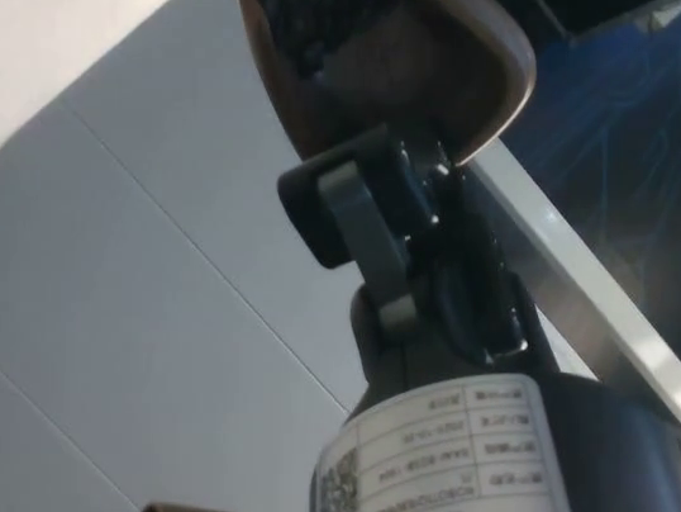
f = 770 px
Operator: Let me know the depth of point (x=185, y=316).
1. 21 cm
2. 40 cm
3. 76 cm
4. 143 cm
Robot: 4
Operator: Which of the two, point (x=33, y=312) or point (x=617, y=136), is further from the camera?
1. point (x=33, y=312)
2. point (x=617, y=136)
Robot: 2
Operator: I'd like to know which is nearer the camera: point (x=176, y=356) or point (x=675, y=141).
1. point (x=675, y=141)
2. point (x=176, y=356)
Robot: 2
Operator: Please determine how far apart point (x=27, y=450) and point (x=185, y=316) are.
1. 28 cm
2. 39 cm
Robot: 2
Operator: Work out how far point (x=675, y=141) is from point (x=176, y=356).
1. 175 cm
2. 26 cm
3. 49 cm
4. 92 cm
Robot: 1
